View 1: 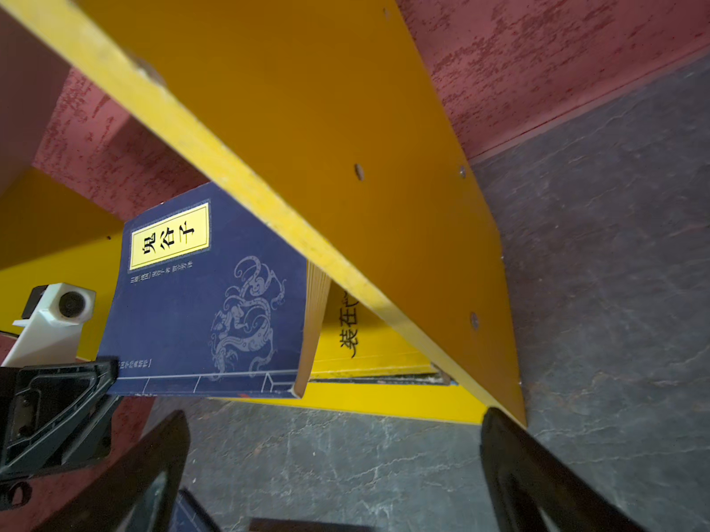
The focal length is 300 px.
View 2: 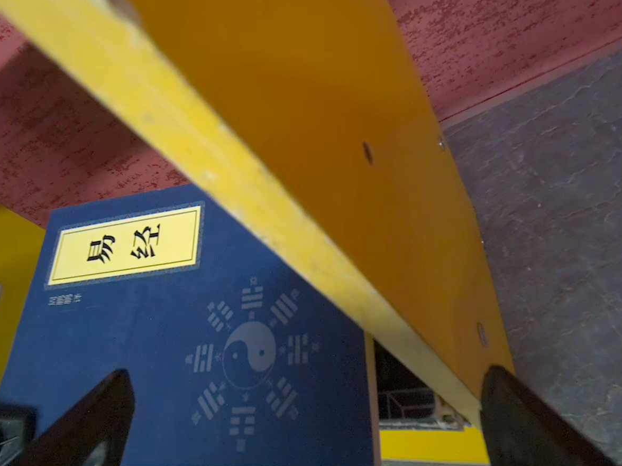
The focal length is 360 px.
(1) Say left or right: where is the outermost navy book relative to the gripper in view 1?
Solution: left
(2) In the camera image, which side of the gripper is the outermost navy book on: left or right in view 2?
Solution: left
